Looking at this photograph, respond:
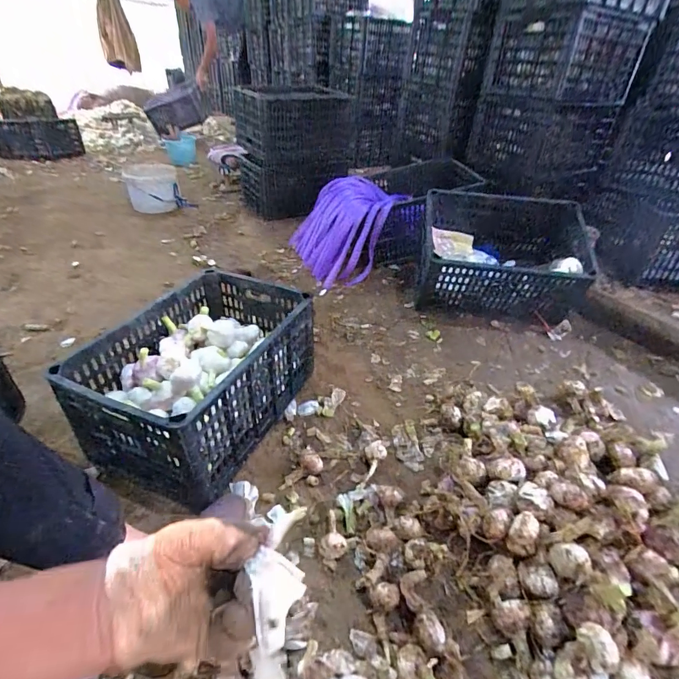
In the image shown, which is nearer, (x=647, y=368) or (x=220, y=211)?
(x=647, y=368)

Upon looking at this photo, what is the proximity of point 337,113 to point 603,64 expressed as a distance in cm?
103.0

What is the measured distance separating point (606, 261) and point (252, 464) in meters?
1.264

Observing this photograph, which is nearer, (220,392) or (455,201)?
(220,392)

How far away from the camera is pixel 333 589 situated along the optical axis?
62.2 centimetres

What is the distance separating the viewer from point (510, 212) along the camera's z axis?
1249 millimetres

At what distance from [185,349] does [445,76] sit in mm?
1428

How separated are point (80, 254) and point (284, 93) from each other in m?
1.001

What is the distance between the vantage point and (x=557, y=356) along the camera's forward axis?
109.5 cm

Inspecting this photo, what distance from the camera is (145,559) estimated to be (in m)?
0.253

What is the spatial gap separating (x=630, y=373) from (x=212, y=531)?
3.912ft

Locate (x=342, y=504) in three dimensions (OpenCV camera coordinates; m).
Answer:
(0.005, 0.298, 0.721)

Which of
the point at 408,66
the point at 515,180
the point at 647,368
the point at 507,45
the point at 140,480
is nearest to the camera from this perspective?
the point at 140,480

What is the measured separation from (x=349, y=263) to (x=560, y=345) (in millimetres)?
697

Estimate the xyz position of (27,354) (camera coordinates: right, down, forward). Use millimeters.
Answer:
(-816, 39, 1034)

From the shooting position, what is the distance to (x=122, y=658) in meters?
0.244

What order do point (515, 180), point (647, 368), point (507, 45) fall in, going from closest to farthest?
point (647, 368) → point (507, 45) → point (515, 180)

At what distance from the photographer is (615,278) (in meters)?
1.261

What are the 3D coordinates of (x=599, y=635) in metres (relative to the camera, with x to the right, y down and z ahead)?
(0.313, 0.357, 0.485)

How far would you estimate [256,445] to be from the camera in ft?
2.725

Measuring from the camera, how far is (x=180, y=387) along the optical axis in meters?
0.730

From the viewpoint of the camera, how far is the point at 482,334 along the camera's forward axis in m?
1.198

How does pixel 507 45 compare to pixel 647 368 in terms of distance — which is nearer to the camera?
pixel 647 368
